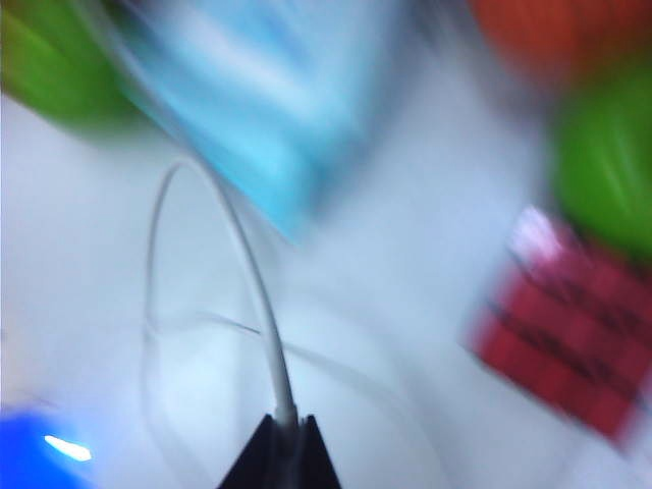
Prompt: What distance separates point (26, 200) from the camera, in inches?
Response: 14.1

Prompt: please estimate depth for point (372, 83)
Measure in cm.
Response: 22.3

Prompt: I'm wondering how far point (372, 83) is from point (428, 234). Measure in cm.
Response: 8.4

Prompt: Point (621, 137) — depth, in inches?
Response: 6.4

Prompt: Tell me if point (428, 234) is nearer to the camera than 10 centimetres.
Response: nope

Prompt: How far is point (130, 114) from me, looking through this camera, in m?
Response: 0.277

